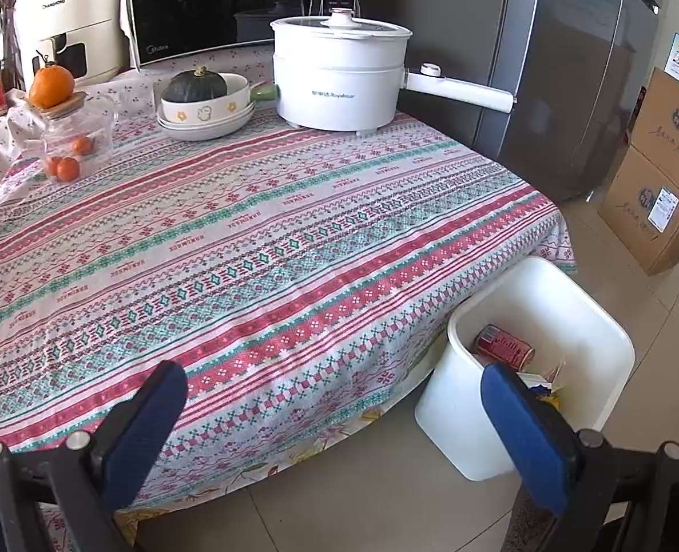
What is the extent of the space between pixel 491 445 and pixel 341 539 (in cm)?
25.6

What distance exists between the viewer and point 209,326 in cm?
28.3

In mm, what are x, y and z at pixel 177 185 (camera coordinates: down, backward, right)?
(-121, -425, -217)

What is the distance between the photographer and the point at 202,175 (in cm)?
44.2

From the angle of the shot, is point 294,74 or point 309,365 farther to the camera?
point 294,74

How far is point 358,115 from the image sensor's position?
1.658 feet

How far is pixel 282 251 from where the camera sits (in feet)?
1.153

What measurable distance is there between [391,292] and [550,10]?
1.962 ft

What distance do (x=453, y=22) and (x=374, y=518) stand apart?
0.918 metres

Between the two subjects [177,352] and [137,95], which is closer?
[177,352]

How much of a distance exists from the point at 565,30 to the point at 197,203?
2.414 feet

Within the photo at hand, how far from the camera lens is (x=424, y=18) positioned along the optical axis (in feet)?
2.054

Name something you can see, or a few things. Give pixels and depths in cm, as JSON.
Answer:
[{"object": "electric cooking pot", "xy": [341, 72], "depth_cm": 44.7}]

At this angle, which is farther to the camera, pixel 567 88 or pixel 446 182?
pixel 567 88

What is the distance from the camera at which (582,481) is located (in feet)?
0.169

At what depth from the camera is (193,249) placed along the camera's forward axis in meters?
0.346

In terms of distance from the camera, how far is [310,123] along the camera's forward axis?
0.518 meters

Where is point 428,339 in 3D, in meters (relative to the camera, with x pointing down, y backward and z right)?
(0.066, -0.351, 0.092)
